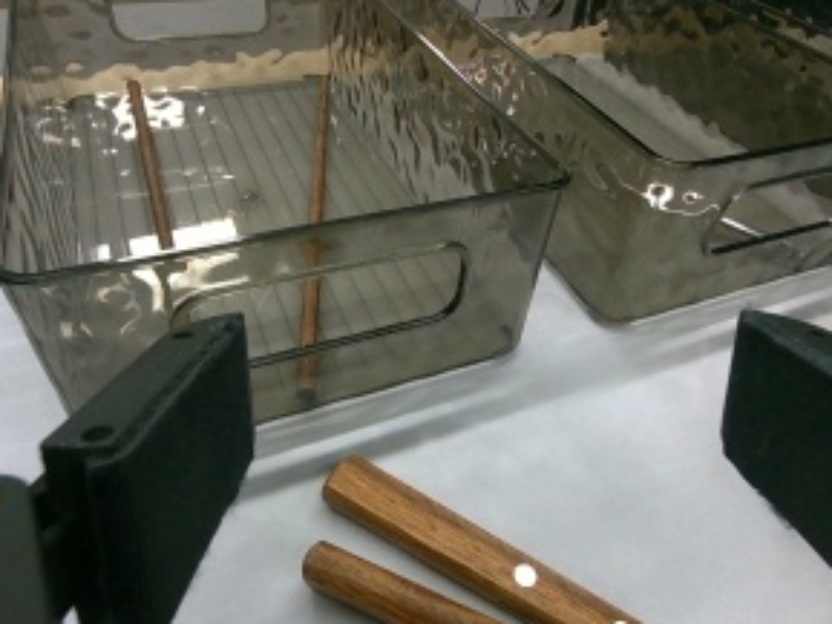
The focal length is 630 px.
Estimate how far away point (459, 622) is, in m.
0.151
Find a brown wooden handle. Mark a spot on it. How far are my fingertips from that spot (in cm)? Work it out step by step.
Where the fingertips would meet: at (493, 343), depth ≈ 11.4 cm
Brown wooden handle: at (367, 496), depth ≈ 17.7 cm
Forward = object depth − fingertip depth = 17.7 − 11.4 = 6.3 cm
Right of the fingertips ≈ -3.0 cm
Down from the fingertips ≈ 4.8 cm
Straight-line distance = √(forward² + right² + down²) = √(6.3² + (-3.0)² + 4.8²) = 8.5 cm
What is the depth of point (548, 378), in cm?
23.2
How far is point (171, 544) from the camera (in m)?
0.071
